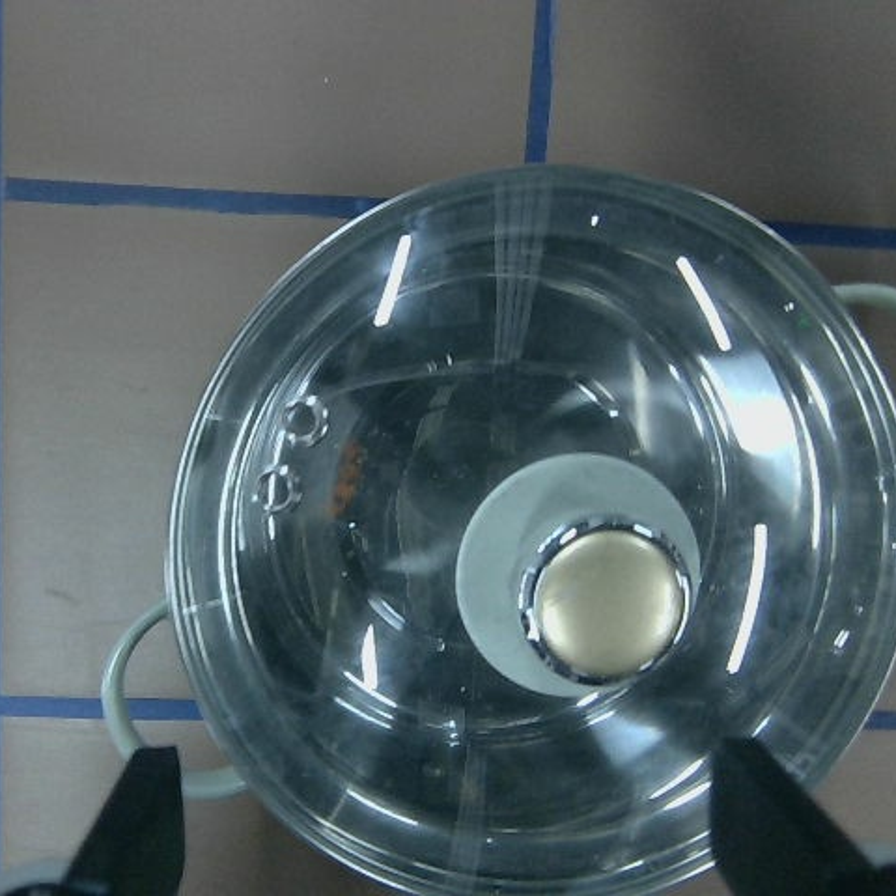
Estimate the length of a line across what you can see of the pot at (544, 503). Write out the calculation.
Physical size ≈ 23.8 cm
Edges: (195, 419), (894, 659)
Size in the image = sqrt((894 - 195)^2 + (659 - 419)^2) = 739 px
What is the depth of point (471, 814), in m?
0.30
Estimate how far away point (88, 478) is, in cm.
40.0
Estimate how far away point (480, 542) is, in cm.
24.3
